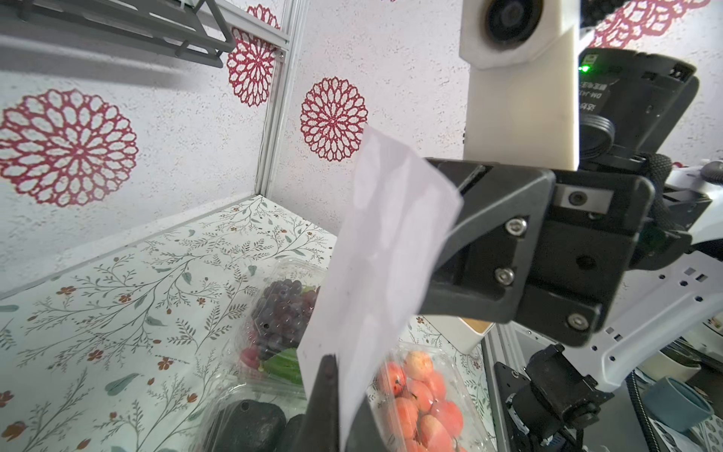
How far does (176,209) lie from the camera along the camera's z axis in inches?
22.28

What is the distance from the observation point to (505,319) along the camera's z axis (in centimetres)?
10.9

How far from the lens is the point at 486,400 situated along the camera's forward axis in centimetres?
44.1

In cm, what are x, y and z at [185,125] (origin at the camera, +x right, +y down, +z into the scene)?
(-31.8, -18.5, 50.8)

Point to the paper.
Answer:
[387,251]

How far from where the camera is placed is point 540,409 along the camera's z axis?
0.390 meters

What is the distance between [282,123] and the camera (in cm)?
76.5

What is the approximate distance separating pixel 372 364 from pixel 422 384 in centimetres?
37.4

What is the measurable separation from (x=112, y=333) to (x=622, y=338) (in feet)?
2.223

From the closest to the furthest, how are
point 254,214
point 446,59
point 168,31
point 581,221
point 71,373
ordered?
point 581,221
point 71,373
point 168,31
point 446,59
point 254,214

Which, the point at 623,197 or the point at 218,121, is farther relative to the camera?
the point at 218,121

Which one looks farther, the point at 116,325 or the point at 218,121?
the point at 218,121

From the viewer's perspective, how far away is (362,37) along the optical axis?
62.8cm

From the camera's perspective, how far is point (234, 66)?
56.3 cm

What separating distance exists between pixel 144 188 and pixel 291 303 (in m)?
0.362

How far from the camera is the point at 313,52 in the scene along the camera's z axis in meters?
0.684

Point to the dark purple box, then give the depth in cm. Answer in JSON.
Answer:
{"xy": [283, 309], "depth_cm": 37.1}

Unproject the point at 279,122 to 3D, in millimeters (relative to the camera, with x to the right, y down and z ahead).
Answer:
(-191, -283, 754)

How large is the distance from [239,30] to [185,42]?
0.216 metres
